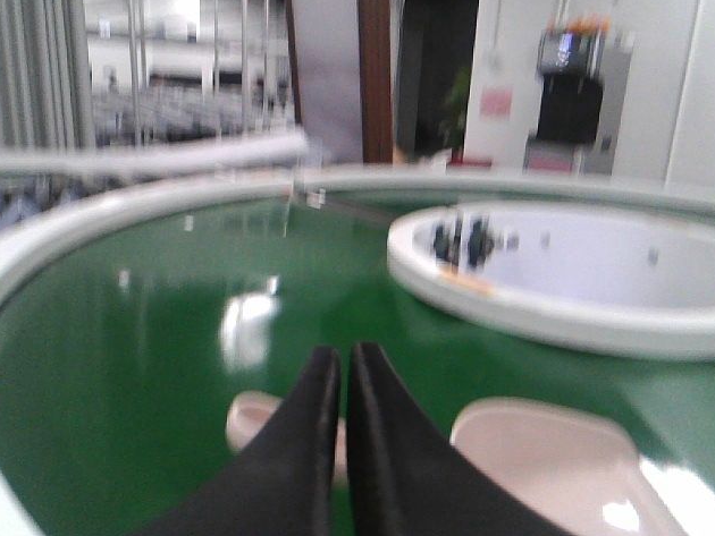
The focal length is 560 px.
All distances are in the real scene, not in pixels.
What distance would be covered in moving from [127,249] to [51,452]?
502mm

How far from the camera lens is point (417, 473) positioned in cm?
7.2

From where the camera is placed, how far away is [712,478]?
1.371ft

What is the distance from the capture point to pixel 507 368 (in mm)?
564

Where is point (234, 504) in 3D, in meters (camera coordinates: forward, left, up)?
(0.064, 0.014, -0.027)

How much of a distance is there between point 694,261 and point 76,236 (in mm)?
1026

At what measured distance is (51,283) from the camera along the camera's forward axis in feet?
2.279

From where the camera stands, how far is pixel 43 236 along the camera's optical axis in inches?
30.05

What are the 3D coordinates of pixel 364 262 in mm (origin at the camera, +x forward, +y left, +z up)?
(858, -11, 9)

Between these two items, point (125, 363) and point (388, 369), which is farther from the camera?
point (125, 363)

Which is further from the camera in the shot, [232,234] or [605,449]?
[232,234]

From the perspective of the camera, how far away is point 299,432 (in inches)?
3.22

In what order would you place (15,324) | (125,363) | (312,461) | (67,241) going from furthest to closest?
1. (67,241)
2. (15,324)
3. (125,363)
4. (312,461)

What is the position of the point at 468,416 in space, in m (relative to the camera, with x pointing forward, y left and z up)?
(0.376, -0.072, -0.097)

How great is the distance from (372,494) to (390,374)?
0.029 metres

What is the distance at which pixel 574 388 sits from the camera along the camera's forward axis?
53.6 cm

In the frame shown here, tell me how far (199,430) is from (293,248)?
1.633 feet

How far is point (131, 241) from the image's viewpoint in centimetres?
89.7

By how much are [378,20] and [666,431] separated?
1.695m

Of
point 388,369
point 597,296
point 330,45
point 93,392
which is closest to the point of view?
point 388,369

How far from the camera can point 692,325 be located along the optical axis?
601mm

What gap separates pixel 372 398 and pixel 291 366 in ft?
1.509

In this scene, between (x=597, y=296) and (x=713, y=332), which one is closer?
(x=713, y=332)
